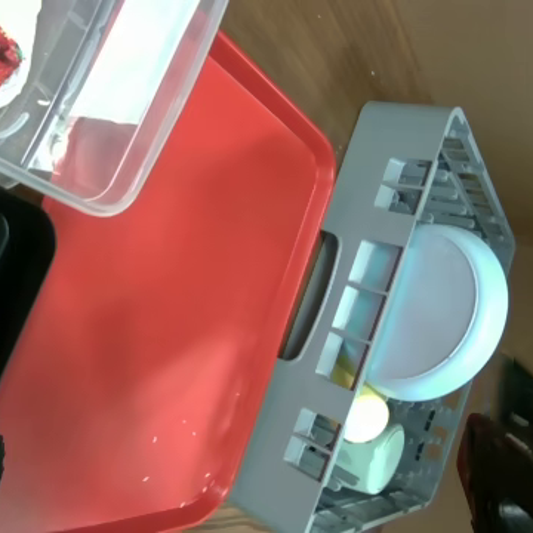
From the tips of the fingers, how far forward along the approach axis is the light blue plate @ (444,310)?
300 millimeters
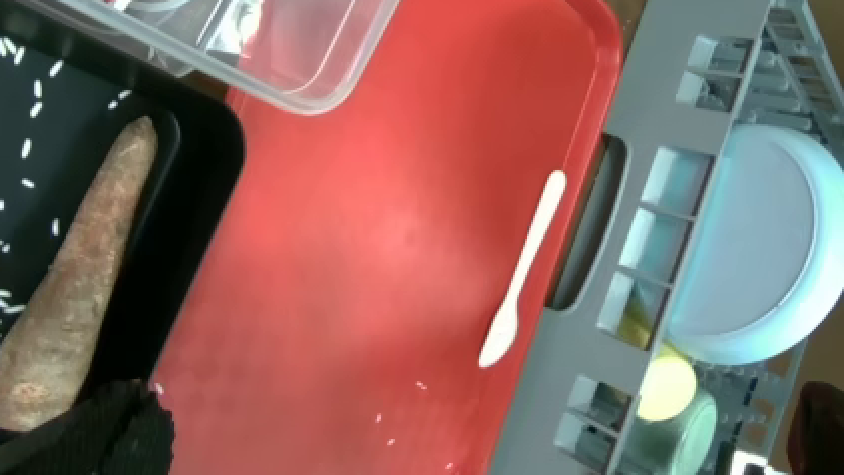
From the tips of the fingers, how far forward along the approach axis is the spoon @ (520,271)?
340 millimeters
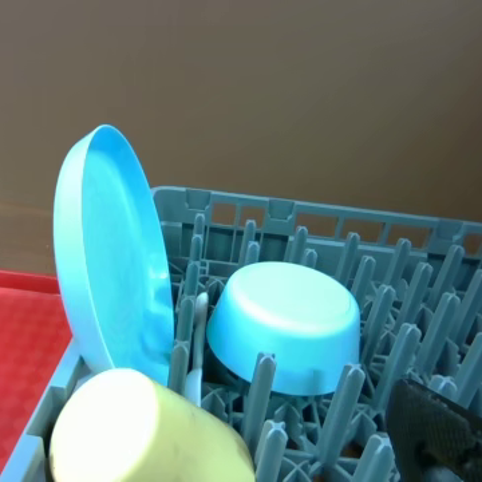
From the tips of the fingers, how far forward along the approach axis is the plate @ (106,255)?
197 millimeters
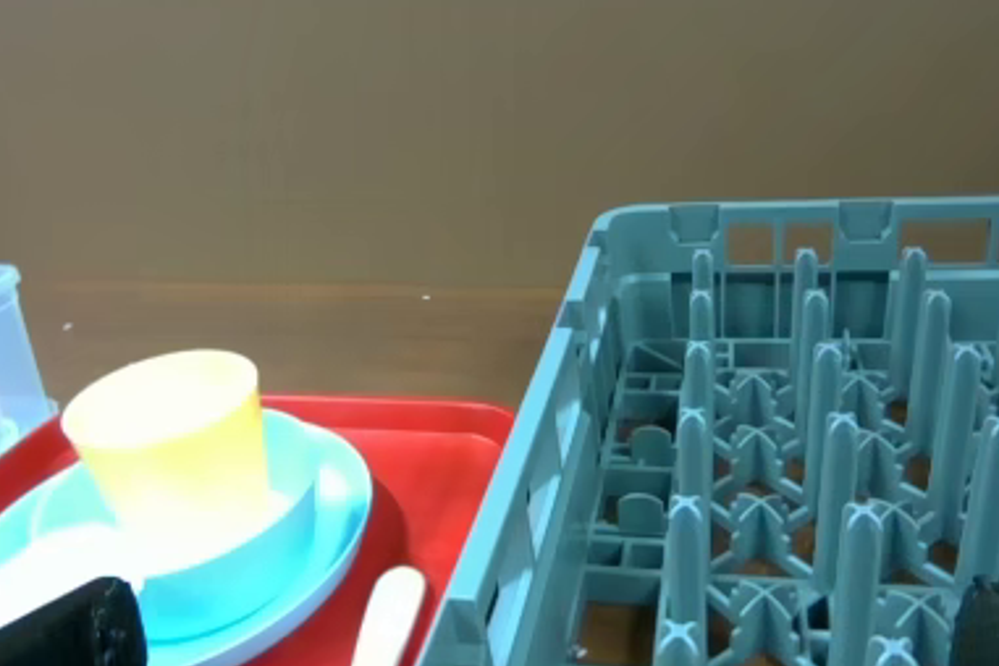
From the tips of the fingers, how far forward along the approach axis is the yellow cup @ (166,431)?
216 millimeters
